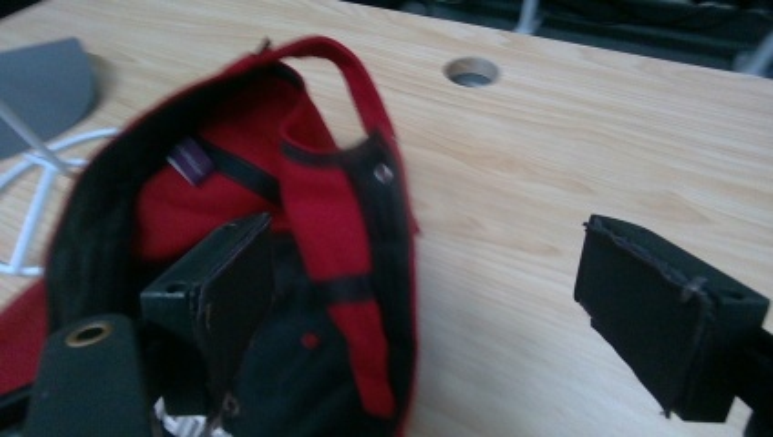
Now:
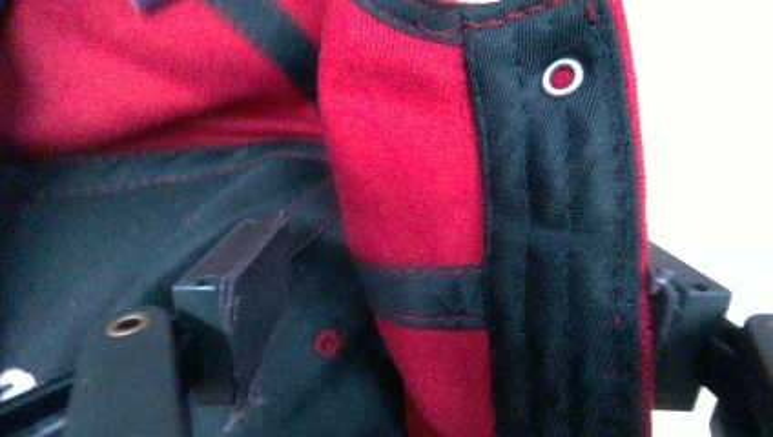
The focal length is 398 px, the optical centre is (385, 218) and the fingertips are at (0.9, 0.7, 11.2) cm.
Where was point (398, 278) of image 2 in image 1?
[332, 284]
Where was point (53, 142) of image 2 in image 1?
[157, 255]
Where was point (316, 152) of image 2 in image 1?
[290, 237]
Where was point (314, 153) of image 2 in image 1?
[289, 239]
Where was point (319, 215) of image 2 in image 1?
[296, 266]
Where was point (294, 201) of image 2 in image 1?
[281, 261]
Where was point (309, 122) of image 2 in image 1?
[284, 222]
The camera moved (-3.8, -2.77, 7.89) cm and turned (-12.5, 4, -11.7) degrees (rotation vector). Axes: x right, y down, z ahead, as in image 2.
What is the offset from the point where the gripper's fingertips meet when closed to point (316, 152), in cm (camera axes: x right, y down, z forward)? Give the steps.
Same point in image 1: (290, 237)
Lens distortion: small
Without the rotation = (290, 237) rotated by (12.5, -4, 11.7) degrees = (265, 126)
Shift in x = 265 − 316 = -51 px
Pixels from centre = 265 − 385 = -120 px
Depth = (focal length × move right − pixels from centre × move ahead) ÷ shift = (398 × (-3.8) − (-120) × 7.89) ÷ (-51) = (-1512.4 − (-946.8)) ÷ (-51) = -565.6 ÷ (-51) = 11.1 cm
Right of the camera = (x − centre x) × depth ÷ focal length = (316 − 385) × 11.1 ÷ 398 = -1.9 cm
Down from the camera = (y − centre y) × depth ÷ focal length = (152 − 218) × 11.1 ÷ 398 = -1.8 cm
Offset = (right, down, depth) − fingertips = (-1.9, -1.8, 11.1) − (0.9, 0.7, 11.2) = (-2.8, -2.5, -0.1) cm
Between the fingers? no
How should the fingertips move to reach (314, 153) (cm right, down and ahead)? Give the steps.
Same point in image 1: (289, 239)
Lens distortion: small
Without the rotation = (289, 239) rotated by (12.5, -4, 11.7) degrees = (264, 128)
Shift in x = 264 − 314 = -50 px
Pixels from centre = 264 − 385 = -121 px
Depth = (focal length × move right − pixels from centre × move ahead) ÷ shift = (398 × (-3.8) − (-121) × 7.89) ÷ (-50) = (-1512.4 − (-954.69)) ÷ (-50) = -557.71 ÷ (-50) = 11.2 cm
Right of the camera = (x − centre x) × depth ÷ focal length = (314 − 385) × 11.2 ÷ 398 = -2.0 cm
Down from the camera = (y − centre y) × depth ÷ focal length = (153 − 218) × 11.2 ÷ 398 = -1.8 cm
Offset = (right, down, depth) − fingertips = (-2.0, -1.8, 11.2) − (0.9, 0.7, 11.2) = (-2.9, -2.5, 0.0) cm
Between the fingers? no
